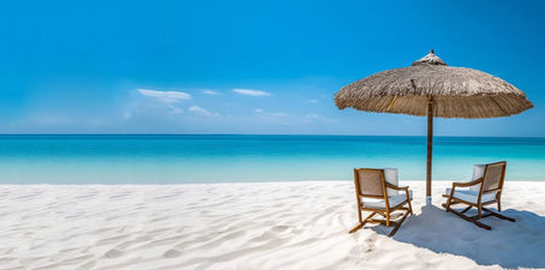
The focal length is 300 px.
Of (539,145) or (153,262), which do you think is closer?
(153,262)

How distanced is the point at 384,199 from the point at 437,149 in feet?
86.2

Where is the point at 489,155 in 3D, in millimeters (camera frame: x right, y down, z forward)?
(16079, 1518, 20774)

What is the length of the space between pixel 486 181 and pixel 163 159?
672 inches

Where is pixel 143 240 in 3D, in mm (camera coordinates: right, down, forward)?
(-1434, 1183, 3499)

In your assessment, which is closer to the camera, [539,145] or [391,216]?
[391,216]

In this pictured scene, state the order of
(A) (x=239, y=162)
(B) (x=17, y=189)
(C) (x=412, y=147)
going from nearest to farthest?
(B) (x=17, y=189) → (A) (x=239, y=162) → (C) (x=412, y=147)

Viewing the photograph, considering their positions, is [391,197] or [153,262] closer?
[153,262]

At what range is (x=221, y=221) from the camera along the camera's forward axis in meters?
4.11

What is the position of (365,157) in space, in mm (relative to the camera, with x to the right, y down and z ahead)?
(6643, 1606, 20531)

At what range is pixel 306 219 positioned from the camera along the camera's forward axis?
4.06 m

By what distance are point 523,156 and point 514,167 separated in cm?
821

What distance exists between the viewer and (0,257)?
316cm

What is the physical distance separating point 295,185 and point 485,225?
3.73 metres

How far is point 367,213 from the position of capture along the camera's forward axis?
422 cm

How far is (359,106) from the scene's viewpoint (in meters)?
4.40

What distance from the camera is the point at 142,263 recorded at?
9.58 ft

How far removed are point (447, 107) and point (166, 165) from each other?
13024mm

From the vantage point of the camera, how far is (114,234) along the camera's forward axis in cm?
370

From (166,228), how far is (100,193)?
2.90m

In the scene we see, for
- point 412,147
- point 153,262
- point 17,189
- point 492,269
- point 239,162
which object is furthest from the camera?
point 412,147

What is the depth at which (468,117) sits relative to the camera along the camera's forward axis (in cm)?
478

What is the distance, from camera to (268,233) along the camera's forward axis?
11.7 feet
